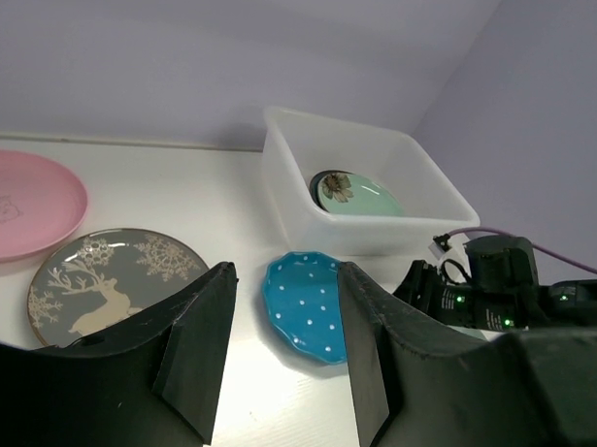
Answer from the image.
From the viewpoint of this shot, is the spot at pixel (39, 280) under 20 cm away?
no
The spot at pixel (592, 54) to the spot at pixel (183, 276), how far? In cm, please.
82.6 cm
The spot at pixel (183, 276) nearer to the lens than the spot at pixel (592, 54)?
yes
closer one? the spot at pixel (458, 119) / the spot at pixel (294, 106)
the spot at pixel (294, 106)
